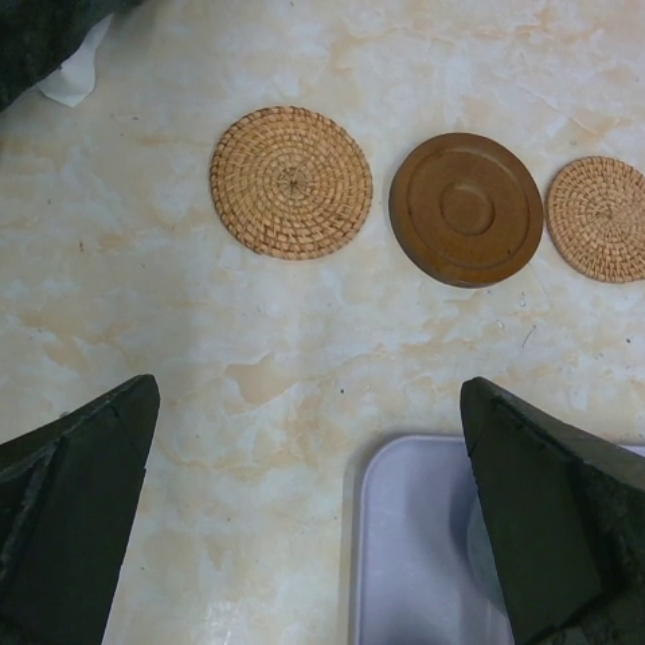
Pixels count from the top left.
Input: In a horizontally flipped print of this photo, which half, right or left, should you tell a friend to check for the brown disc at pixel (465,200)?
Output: Left.
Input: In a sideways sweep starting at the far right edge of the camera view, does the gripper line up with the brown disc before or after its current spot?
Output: Before.
